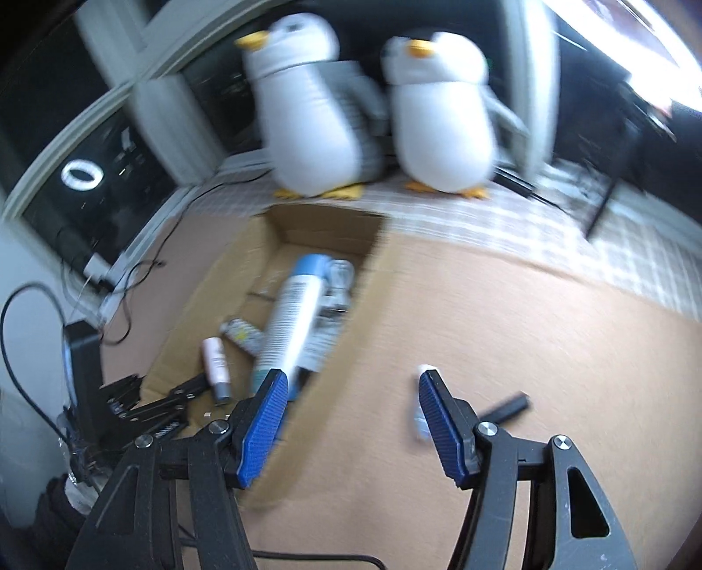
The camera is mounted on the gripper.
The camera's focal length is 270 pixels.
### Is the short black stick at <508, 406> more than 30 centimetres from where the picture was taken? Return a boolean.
False

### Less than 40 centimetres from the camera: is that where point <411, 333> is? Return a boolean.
True

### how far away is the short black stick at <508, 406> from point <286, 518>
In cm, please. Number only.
19.7

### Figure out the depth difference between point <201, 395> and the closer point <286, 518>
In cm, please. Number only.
7.6

